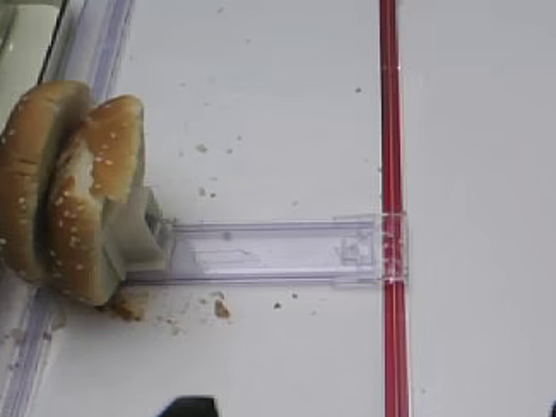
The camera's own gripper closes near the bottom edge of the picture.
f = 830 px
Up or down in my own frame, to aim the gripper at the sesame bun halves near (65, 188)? Down.
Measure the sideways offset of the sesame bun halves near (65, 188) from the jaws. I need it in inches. 4.7 inches to the left.
